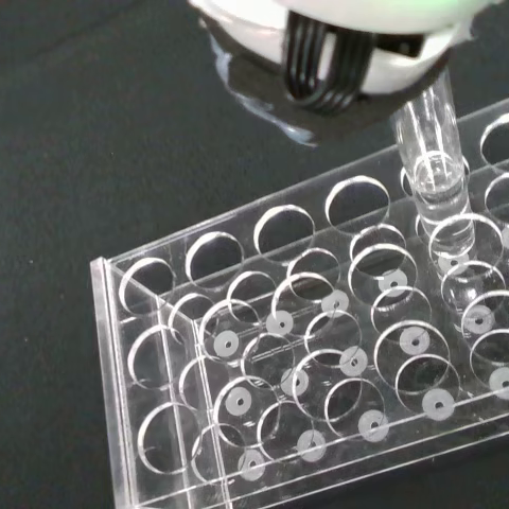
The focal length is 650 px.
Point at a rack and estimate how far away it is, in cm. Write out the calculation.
Position in the image: (355, 350)
Opposite edges: (327, 173), (420, 459)
Span in pixels = √((420 - 327)² + (459 - 173)²) = 301 px
Actual span ≈ 10.4 cm
Distance from the camera = focal length · actual span / span in pixels = 650 · 10.4 / 301 = 22.5 cm
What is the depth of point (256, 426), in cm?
24.6
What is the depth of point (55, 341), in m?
0.292
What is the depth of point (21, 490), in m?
0.267
